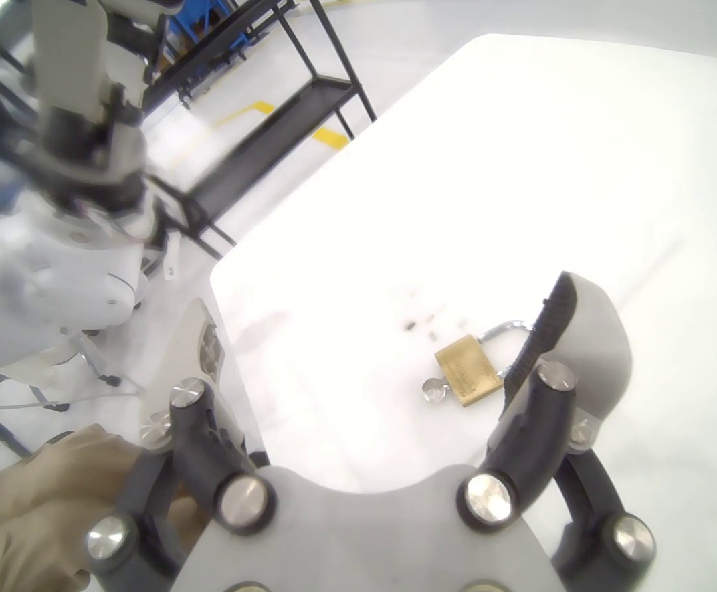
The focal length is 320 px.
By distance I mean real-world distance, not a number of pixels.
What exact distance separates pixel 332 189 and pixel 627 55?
0.394 m

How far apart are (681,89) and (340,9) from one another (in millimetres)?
3868

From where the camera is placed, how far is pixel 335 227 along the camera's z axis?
1.358 ft

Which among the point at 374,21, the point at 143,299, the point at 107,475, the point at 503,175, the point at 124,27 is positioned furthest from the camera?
the point at 374,21

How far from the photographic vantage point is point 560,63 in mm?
363

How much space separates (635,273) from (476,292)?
4.60 inches

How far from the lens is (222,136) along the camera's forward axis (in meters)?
2.550

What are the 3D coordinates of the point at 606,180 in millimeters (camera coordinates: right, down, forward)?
(221, -103, 264)

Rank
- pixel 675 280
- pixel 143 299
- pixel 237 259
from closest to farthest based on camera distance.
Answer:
1. pixel 675 280
2. pixel 237 259
3. pixel 143 299

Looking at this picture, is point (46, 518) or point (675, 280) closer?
point (675, 280)

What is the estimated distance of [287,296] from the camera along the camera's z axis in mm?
392

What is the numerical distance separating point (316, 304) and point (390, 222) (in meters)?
0.127

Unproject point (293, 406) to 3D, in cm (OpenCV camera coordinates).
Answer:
(-6.2, 10.5, 31.1)

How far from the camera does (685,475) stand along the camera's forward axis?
158 mm

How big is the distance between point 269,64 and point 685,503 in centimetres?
371.0

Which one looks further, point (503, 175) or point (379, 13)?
point (379, 13)

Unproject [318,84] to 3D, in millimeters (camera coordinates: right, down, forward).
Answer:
(-159, -810, 1198)

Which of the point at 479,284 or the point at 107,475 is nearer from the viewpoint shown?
the point at 479,284

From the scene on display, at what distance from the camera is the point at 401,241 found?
347 millimetres

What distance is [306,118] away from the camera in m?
1.100

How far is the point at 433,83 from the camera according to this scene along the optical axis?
0.471 meters

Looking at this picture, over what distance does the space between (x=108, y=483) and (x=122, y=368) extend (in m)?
1.099

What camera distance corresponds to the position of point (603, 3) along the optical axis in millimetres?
1288
